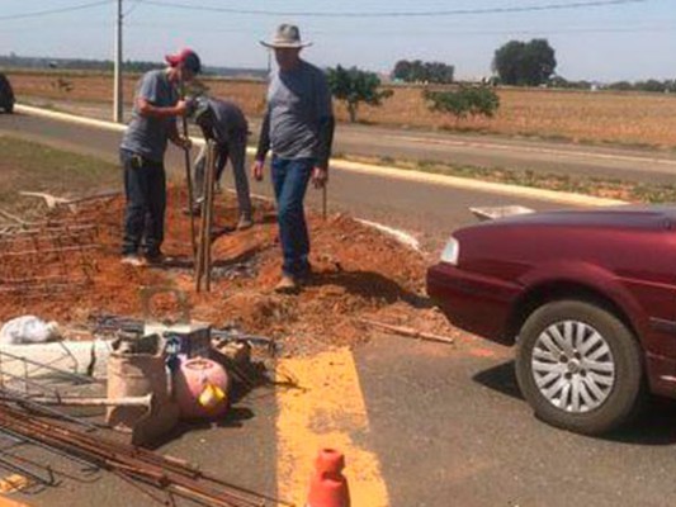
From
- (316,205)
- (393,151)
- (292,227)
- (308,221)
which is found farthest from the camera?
(393,151)

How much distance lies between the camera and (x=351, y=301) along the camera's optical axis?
7.64 m

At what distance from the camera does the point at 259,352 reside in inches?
255

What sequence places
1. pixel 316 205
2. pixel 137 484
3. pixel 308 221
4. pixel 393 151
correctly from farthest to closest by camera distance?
pixel 393 151, pixel 316 205, pixel 308 221, pixel 137 484

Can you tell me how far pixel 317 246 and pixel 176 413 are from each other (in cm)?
414

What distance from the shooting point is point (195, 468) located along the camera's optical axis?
4566mm

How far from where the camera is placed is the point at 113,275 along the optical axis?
798 cm

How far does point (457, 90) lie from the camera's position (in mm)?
58237

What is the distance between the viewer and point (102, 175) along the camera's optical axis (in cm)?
1640

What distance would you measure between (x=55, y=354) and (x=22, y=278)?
85.4 inches

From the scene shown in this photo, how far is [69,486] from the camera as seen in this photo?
4527 mm

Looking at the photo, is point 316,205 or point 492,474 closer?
point 492,474

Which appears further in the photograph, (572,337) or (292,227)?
(292,227)

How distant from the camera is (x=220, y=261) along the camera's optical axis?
29.6ft

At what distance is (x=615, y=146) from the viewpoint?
41.1m

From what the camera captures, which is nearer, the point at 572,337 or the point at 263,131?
the point at 572,337

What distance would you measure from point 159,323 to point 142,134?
9.26 ft

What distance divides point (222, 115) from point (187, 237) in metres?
1.24

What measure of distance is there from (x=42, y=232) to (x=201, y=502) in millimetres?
4844

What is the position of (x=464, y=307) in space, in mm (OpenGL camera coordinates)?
(681, -289, -5896)

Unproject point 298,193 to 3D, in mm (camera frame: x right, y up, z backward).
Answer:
(-275, 422, -7678)

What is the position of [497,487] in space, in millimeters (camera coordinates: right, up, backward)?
(680, -996, -4673)

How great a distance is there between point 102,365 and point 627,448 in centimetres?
273
